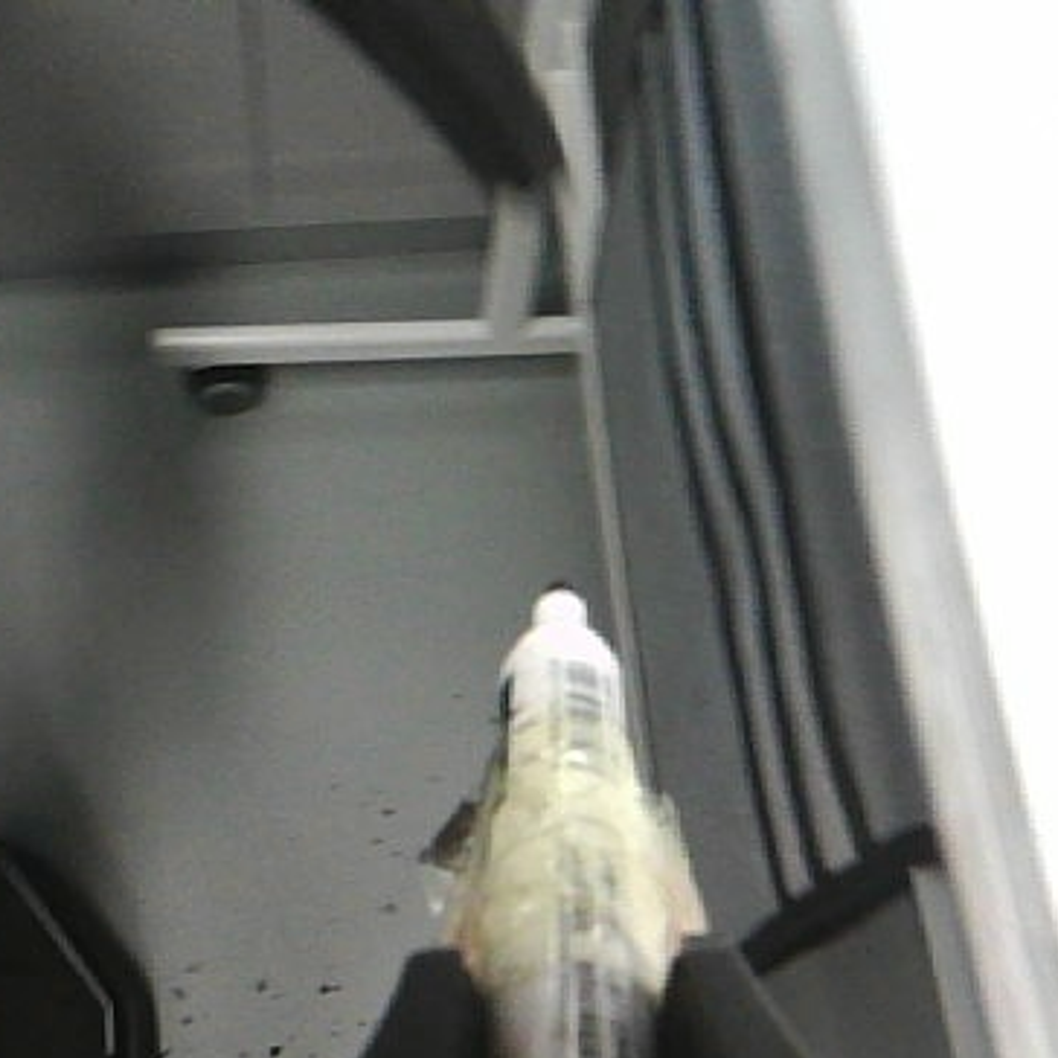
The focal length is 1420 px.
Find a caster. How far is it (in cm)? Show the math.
Pixel: (231, 390)
Edges: (187, 390), (265, 390)
Span in the image = 265 − 187 = 78 px
True span ≈ 6.6 cm
Depth = focal length × true span / span in the image = 1420 × 6.6 / 78 = 120.2 cm
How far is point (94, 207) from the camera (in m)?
1.14
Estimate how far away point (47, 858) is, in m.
1.07
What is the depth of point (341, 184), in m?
1.13
